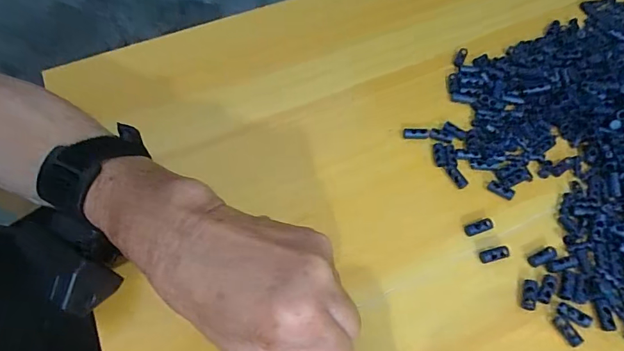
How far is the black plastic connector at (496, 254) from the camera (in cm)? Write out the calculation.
Endpoints: (479, 258), (509, 250)
Actual size ≈ 2.1 cm
Size in pixels = √((509 − 479)² + (258 − 250)²) = 31 px
Focal length ≈ 430 px
Distance = focal length × actual size ÷ size in pixels = 430 × 2.1 ÷ 31 = 29.1 cm
